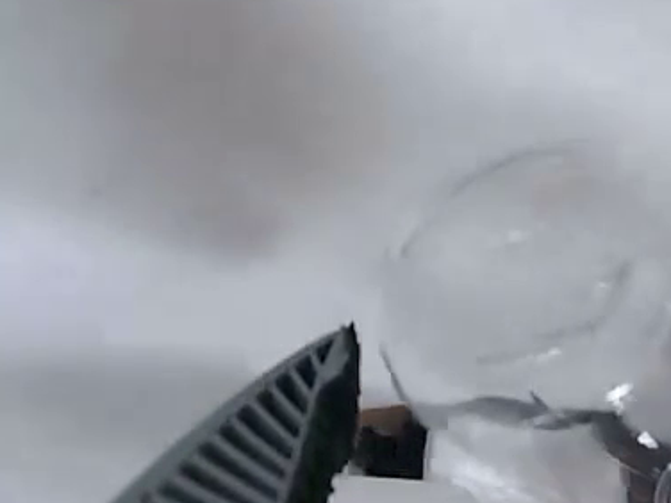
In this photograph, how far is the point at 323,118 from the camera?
0.11 meters

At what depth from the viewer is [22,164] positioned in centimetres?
12.6

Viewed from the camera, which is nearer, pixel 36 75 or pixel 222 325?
pixel 36 75

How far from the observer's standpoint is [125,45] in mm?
105

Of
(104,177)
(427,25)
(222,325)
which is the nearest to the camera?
(427,25)

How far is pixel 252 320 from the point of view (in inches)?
6.20

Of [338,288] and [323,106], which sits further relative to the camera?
[338,288]

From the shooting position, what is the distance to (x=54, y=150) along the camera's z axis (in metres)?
0.12

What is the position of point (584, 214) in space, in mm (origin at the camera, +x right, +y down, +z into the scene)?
(39, -6, 122)

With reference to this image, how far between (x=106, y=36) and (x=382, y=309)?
7.0 cm

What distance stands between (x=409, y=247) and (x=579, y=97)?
4.1 cm

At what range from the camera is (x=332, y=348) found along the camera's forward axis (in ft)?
0.40

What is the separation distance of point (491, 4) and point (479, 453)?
0.10m

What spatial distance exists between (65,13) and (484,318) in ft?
0.28

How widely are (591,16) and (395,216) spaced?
1.82 inches

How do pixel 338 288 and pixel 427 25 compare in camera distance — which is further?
pixel 338 288

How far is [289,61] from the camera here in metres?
0.10

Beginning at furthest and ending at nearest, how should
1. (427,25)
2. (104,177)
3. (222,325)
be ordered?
(222,325) → (104,177) → (427,25)

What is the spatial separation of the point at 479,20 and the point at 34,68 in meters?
0.06

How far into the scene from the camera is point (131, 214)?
0.13 meters

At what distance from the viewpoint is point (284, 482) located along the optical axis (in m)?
0.10

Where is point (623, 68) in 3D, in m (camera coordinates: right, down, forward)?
(0.037, -0.023, 0.099)

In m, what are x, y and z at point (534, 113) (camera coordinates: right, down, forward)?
(0.027, -0.019, 0.106)
